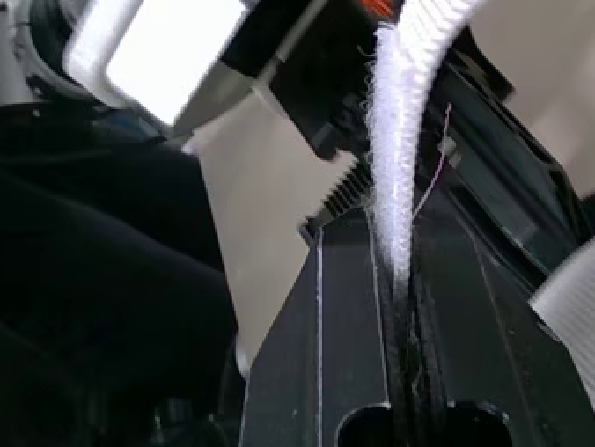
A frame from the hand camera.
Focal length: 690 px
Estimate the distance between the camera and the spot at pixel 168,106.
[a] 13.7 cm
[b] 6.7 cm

a

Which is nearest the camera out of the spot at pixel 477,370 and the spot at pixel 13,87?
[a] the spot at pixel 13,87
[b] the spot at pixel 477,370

b

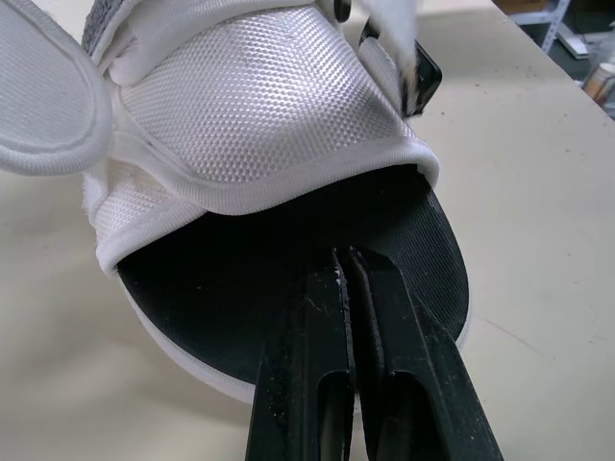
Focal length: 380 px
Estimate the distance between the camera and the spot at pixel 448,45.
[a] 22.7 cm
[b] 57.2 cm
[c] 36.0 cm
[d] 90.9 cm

a

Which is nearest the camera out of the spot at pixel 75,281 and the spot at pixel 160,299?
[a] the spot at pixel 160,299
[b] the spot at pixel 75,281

a

